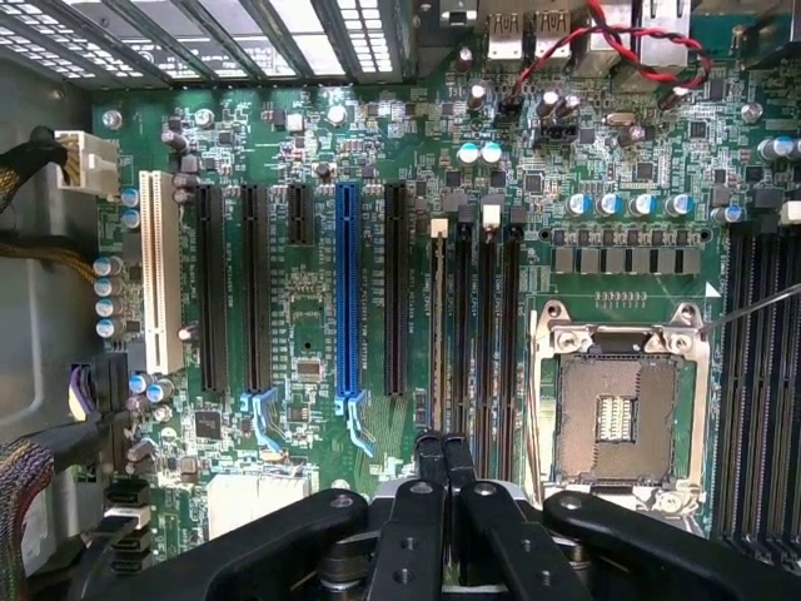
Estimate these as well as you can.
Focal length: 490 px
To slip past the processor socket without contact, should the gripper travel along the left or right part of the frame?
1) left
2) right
1) left
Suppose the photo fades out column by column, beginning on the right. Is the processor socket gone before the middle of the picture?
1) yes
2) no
1) yes
